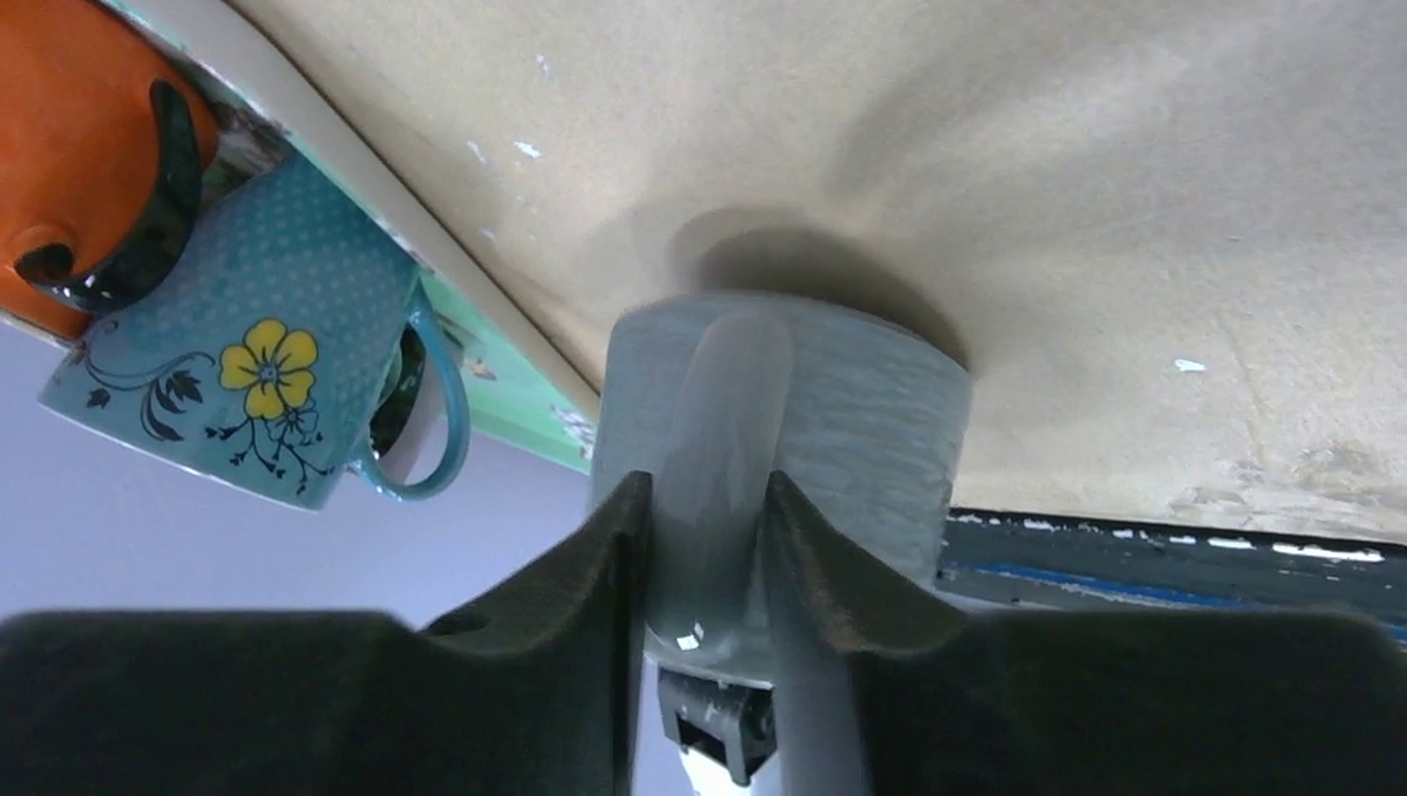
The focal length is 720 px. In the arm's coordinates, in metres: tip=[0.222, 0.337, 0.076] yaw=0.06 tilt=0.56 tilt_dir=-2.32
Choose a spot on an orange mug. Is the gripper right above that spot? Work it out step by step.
Orange mug: at (110, 136)
Spot straight below the gripper: (787, 314)
Error right in the picture ≈ -0.192 m
Error up in the picture ≈ -0.017 m (measured in the arm's xy plane; from this camera angle, the point appears above the landing spot)
Picture right, in the arm's axes = (cos(yaw), sin(yaw)) = (cos(0.06), sin(0.06)) = (0.998, 0.060)
Picture up, in the arm's axes = (-sin(yaw), cos(yaw)) = (-0.060, 0.998)
Move = error right * picture right + error up * picture up = -0.192 * (0.998, 0.060) + (-0.017) * (-0.060, 0.998) = (-0.191, -0.028) m
New position = tip + move = (0.222, 0.337) + (-0.191, -0.028) = (0.031, 0.309) m
Length of the move = sqrt((-0.191)^2 + (-0.028)^2) = 0.193 m
Lined up (within 0.02 m)? 0.193 >= 0.02, so no
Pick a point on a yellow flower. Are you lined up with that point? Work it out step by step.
Yellow flower: at (266, 364)
Spot straight below the gripper: (787, 314)
Error right in the picture ≈ -0.136 m
Error up in the picture ≈ -0.047 m
Picture right, in the arm's axes = (cos(yaw), sin(yaw)) = (cos(0.06), sin(0.06)) = (0.998, 0.060)
Picture up, in the arm's axes = (-sin(yaw), cos(yaw)) = (-0.060, 0.998)
Move = error right * picture right + error up * picture up = -0.136 * (0.998, 0.060) + (-0.047) * (-0.060, 0.998) = (-0.133, -0.055) m
New position = tip + move = (0.222, 0.337) + (-0.133, -0.055) = (0.089, 0.282) m
Length of the move = sqrt((-0.133)^2 + (-0.055)^2) = 0.144 m
Lined up (within 0.02 m)? 0.144 >= 0.02, so no
